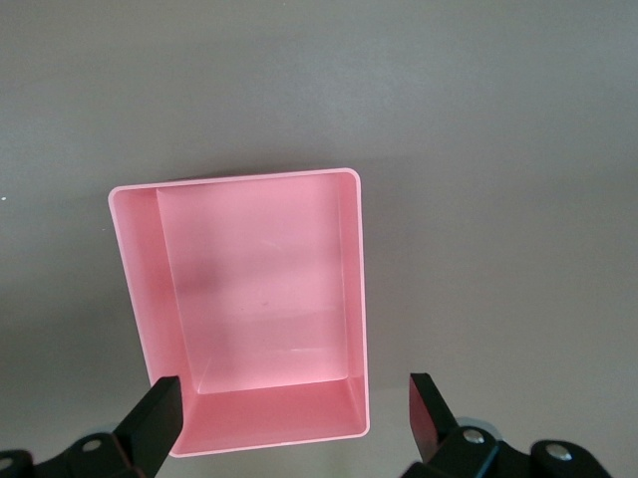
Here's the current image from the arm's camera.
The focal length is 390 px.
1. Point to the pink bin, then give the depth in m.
[135, 269], 0.403 m
